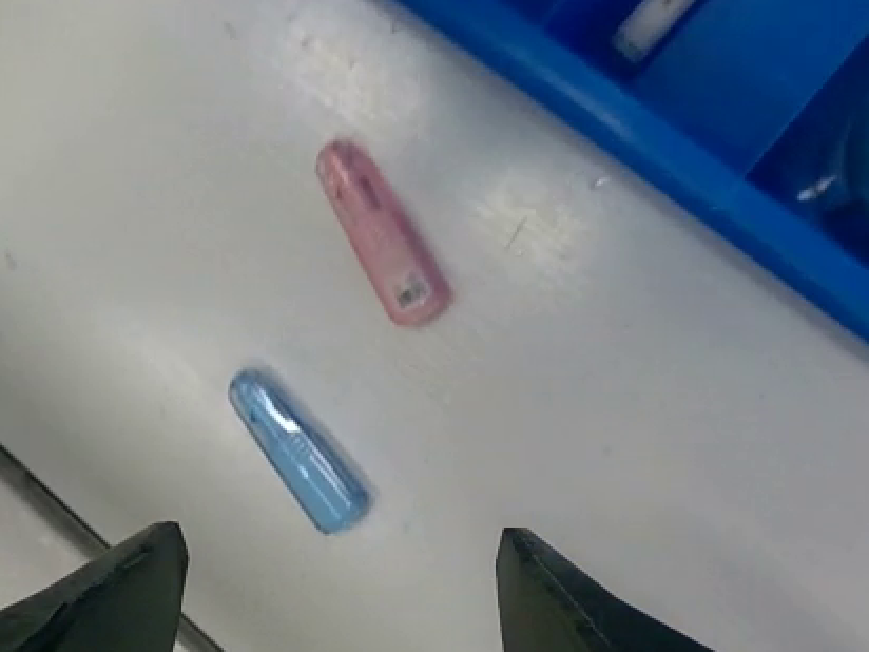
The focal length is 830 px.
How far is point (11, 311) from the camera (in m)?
0.425
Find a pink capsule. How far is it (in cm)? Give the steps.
Pixel: (408, 283)
Endpoints: (333, 141), (428, 320)
Span in pixels = √((428 - 333)² + (320 - 141)²) = 203 px
Actual span ≈ 8.8 cm
Depth = focal length · actual span / span in pixels = 830 · 8.8 / 203 = 36.0 cm
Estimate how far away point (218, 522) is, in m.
0.404
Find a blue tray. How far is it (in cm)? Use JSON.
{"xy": [741, 96], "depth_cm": 30.6}
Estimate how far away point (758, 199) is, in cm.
24.0
